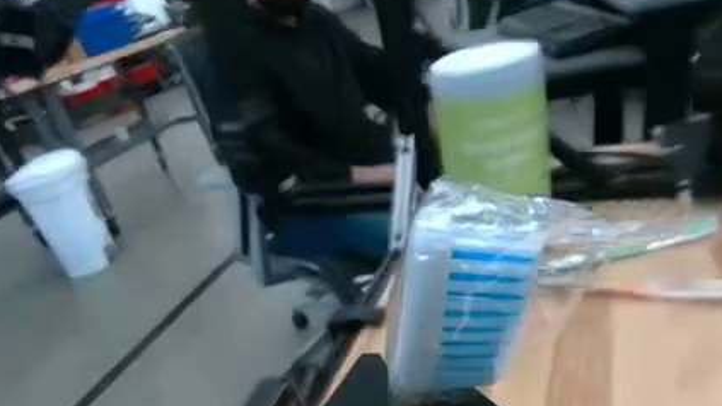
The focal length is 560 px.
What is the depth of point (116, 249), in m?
3.34
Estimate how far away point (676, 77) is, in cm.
96.3
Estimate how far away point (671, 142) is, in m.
0.72
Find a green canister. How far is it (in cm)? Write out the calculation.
Pixel: (489, 79)
Opposite edges: (438, 122), (547, 117)
Span in the image = √((547 − 438)² + (122 − 117)²) = 109 px
True span ≈ 10.5 cm
Distance from the camera = focal length × true span ÷ span in the image = 560 × 10.5 ÷ 109 = 53.9 cm
